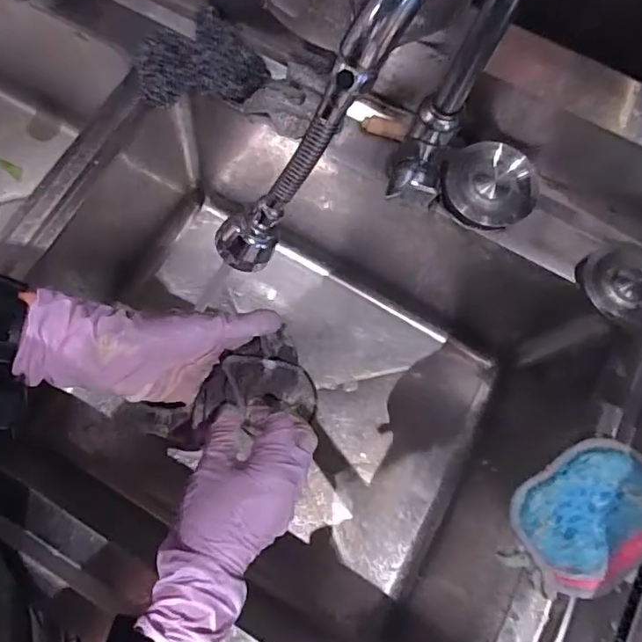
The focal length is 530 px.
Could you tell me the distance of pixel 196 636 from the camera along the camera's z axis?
0.297 meters

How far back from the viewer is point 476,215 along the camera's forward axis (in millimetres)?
532

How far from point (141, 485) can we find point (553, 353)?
507 mm

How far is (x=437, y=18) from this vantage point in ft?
1.570

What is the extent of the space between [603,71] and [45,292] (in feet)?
1.568

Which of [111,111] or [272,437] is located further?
[111,111]

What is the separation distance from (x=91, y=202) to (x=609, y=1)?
1.613ft

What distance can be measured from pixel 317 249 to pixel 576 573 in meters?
0.472

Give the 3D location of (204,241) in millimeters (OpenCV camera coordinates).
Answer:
(-177, -119, 773)

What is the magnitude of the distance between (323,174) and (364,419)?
33.1 centimetres

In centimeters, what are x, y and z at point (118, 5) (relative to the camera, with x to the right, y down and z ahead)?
(-22.6, -35.0, 56.0)

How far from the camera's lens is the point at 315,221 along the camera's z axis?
68.1 centimetres

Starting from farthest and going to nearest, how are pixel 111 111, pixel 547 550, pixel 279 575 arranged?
pixel 279 575
pixel 111 111
pixel 547 550

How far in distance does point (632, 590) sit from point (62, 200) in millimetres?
593

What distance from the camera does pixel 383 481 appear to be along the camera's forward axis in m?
0.709

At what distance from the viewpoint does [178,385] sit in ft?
1.373

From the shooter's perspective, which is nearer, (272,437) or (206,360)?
(272,437)

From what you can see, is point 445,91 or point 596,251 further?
point 596,251

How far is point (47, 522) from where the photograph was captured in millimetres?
410

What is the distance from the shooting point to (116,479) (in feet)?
2.102

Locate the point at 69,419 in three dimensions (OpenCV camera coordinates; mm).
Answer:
(-331, 129, 658)

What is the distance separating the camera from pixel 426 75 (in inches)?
20.87

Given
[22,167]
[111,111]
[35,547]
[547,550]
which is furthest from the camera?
[22,167]
